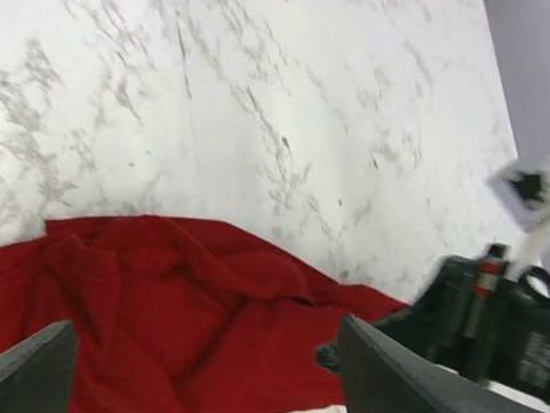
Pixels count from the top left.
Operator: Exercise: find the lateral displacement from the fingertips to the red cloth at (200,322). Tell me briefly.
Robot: About 0.7 cm left, I think.
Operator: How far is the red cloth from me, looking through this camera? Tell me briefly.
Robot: Roughly 48.3 cm.
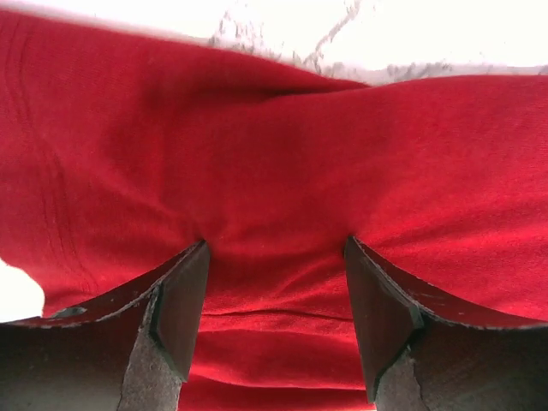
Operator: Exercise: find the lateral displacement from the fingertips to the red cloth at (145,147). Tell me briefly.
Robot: About 4.8 cm left, I think.
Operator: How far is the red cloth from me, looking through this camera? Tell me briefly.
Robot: Roughly 12.4 cm.
